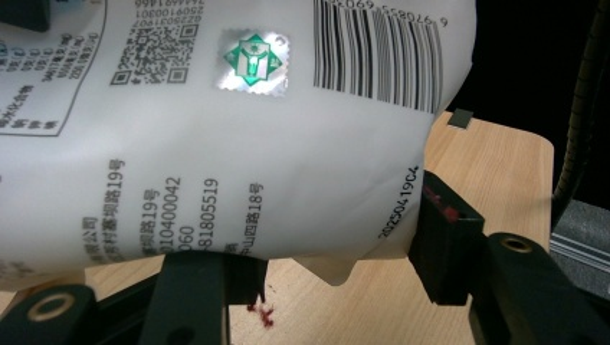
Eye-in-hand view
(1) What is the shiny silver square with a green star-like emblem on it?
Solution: A sticker or seal
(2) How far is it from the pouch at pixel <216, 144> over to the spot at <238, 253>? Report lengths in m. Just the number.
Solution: 0.023
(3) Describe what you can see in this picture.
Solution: A black gripper holds a white package printed with Chinese text, a barcode and a QR code above a light wooden surface with some small dark red marks on it.
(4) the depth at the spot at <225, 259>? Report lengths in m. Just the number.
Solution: 0.063
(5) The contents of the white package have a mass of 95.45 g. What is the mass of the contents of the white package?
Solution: The contents of the white package have a mass of 95.45 g.
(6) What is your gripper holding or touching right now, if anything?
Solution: I'm holding a white plastic package with printed labels between my black jaws.
